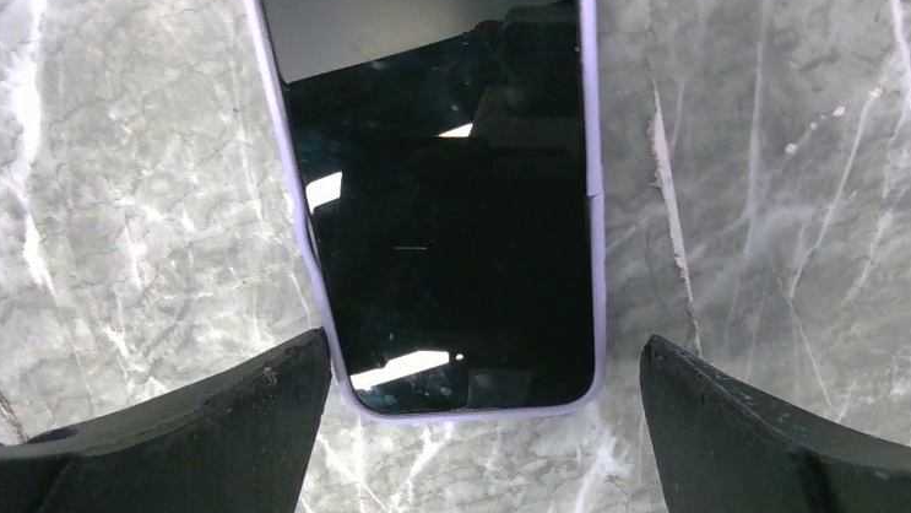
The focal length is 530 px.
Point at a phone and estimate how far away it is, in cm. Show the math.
Position in the image: (429, 80)
Endpoints: (294, 204), (601, 191)
Size in the image = √((601 − 294)² + (204 − 191)²) = 307 px
True size ≈ 7.7 cm
Depth = focal length × true size / size in the image = 530 × 7.7 / 307 = 13.3 cm
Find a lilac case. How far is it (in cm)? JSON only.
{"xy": [585, 50], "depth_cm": 11.8}
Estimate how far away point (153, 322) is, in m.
0.160
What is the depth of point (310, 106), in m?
0.123
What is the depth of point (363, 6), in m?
0.119
